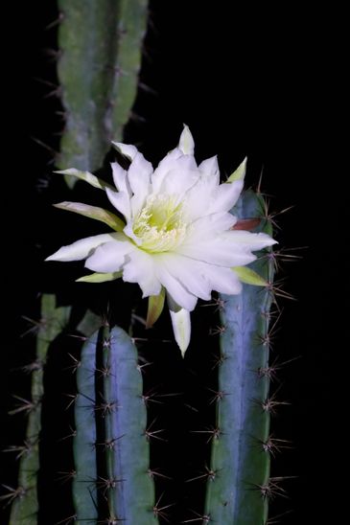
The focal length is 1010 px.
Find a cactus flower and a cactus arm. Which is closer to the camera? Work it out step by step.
Cactus flower: pixel (168, 232), depth ≈ 73.3 cm
Cactus arm: pixel (34, 419), depth ≈ 83.0 cm
Compare the depths: 73.3 < 83.0
Closer: cactus flower
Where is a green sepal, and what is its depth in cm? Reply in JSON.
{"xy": [93, 214], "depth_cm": 72.7}
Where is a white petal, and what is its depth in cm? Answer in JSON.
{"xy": [219, 251], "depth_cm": 71.8}
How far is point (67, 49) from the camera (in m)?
0.818
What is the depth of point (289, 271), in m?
0.972
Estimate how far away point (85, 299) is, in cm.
83.5
